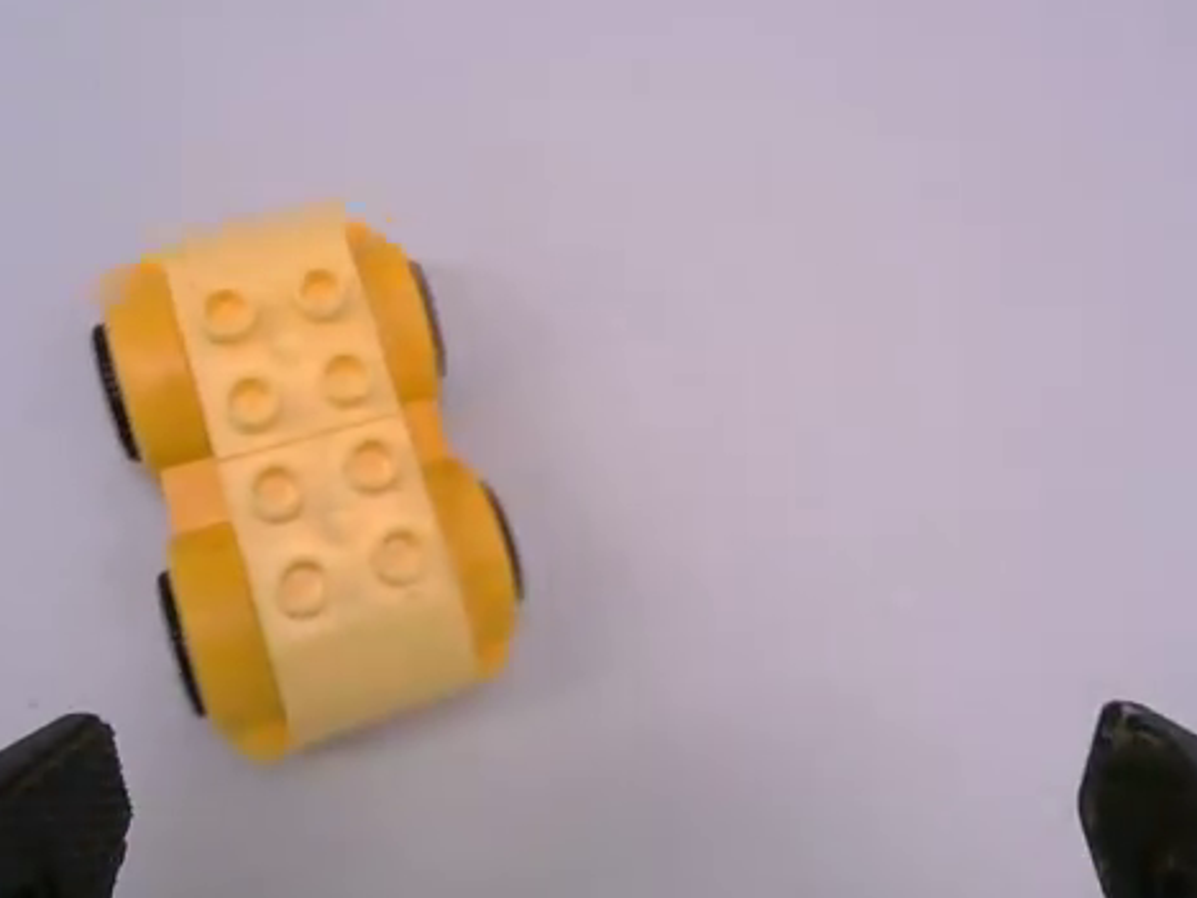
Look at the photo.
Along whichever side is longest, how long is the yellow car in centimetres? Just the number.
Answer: 9.0
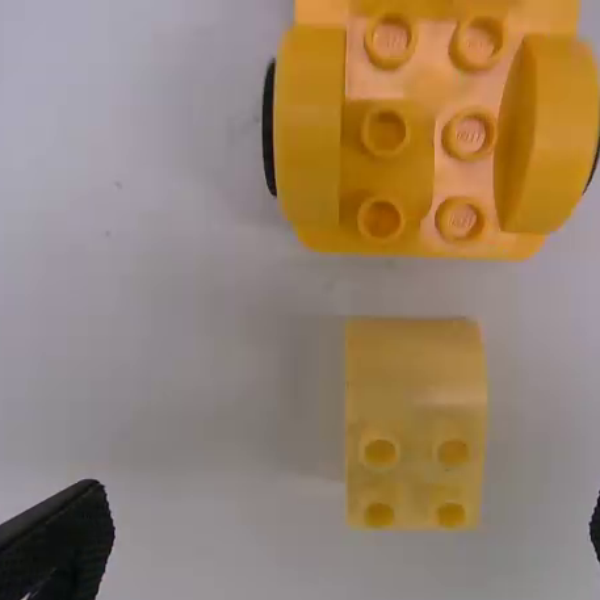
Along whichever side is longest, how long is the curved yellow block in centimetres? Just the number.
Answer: 5.0
